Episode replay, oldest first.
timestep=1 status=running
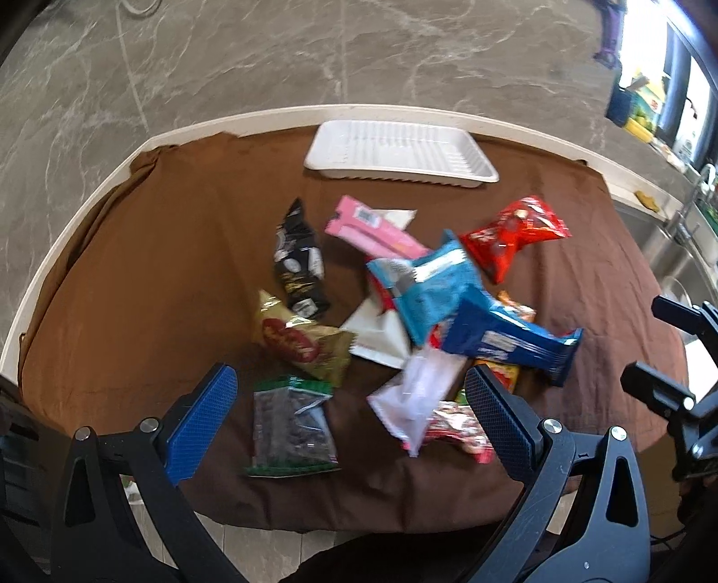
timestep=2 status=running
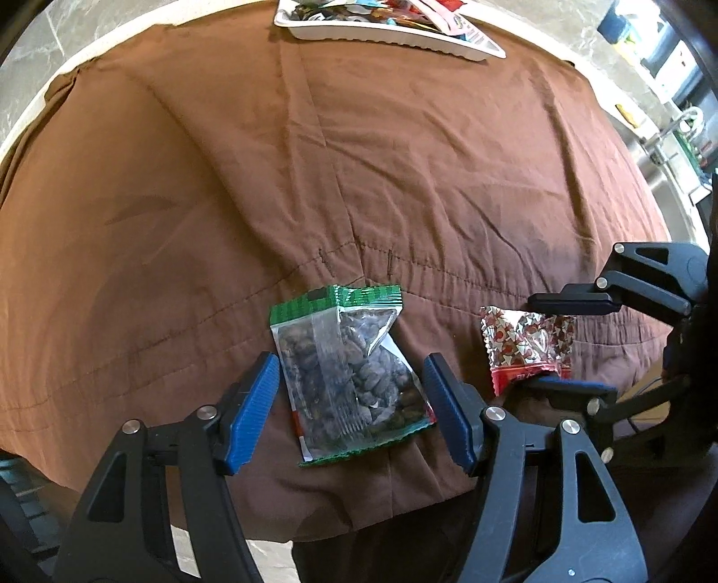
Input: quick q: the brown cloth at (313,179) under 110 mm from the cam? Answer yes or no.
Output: no
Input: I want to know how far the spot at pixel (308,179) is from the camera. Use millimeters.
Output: 164
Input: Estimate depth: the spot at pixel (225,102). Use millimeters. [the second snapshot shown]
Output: 176
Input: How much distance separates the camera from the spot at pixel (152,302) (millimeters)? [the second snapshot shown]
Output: 133
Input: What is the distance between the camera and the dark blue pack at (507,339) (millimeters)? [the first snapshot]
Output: 176
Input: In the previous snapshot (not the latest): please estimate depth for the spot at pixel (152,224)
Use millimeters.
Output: 321
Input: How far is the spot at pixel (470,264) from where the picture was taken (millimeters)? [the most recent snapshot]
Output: 163
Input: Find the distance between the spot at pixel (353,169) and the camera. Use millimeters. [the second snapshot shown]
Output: 170
